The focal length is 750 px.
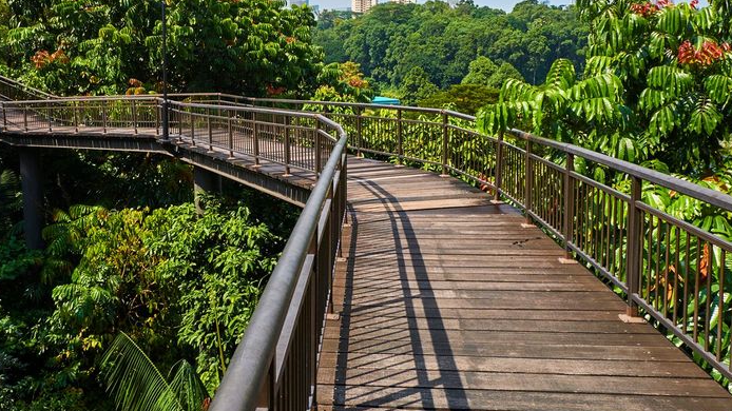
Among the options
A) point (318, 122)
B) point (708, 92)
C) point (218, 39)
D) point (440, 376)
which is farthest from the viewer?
point (218, 39)

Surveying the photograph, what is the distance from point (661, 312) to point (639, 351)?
0.46m

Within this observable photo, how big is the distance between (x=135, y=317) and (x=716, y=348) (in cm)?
1472

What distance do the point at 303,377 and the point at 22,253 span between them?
860 inches

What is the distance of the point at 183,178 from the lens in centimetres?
2407

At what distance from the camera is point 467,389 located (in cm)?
418

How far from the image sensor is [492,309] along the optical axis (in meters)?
5.64

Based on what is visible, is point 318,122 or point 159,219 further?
point 159,219

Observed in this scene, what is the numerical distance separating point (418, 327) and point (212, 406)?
13.2 ft

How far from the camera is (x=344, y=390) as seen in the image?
4139mm

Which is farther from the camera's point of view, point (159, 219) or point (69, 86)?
point (69, 86)

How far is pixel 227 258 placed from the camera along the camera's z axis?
14374 mm

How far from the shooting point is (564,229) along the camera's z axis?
7.10 metres

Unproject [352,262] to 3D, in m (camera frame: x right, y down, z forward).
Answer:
(-0.13, 0.54, 7.11)

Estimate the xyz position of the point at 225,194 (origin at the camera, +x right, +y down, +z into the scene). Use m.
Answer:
(-3.64, -0.29, 19.32)

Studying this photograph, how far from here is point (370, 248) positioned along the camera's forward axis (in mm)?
7699

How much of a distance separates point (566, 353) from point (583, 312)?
35.4 inches

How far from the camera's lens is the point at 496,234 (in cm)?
820

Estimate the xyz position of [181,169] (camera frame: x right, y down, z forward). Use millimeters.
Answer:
(-5919, -1171, 24013)

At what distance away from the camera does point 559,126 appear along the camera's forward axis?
28.7 feet

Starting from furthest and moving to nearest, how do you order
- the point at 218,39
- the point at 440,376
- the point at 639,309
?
the point at 218,39 > the point at 639,309 > the point at 440,376

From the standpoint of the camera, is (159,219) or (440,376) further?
(159,219)

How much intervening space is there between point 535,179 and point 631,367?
12.8 ft
